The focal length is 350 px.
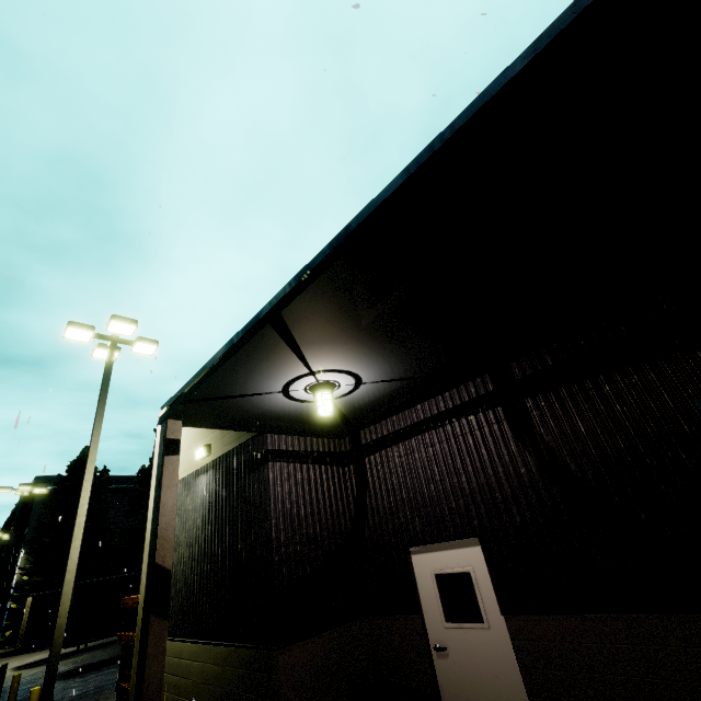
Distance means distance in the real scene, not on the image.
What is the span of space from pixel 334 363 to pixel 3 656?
40.1 metres

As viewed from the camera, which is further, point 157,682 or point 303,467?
point 303,467

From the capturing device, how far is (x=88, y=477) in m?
9.04

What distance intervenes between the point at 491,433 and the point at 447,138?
4557mm

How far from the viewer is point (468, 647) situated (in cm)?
536

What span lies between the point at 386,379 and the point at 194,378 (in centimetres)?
690

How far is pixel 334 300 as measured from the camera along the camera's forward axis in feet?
11.6

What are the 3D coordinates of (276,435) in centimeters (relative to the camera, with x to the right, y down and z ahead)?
(-150, 172, 709)

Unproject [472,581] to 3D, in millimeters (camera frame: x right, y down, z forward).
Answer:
(1934, 3651, 5551)

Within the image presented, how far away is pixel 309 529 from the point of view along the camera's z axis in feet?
21.8

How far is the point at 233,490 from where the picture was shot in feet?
24.2

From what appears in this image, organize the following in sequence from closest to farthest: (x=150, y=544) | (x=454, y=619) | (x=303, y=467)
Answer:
(x=150, y=544)
(x=454, y=619)
(x=303, y=467)

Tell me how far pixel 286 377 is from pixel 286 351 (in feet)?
2.42

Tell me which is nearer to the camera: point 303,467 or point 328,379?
point 328,379

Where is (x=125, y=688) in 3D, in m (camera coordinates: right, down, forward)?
(-5.84, 8.77, 9.10)

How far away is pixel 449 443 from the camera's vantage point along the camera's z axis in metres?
6.25

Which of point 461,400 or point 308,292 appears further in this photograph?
point 461,400

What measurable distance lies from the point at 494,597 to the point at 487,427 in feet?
8.17

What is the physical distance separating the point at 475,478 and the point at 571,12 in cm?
626

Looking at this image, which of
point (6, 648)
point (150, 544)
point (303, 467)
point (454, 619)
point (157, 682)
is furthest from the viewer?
point (6, 648)

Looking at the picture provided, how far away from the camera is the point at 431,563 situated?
6.09 meters

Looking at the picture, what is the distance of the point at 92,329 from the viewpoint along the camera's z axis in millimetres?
10477

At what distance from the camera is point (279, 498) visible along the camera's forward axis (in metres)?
6.51
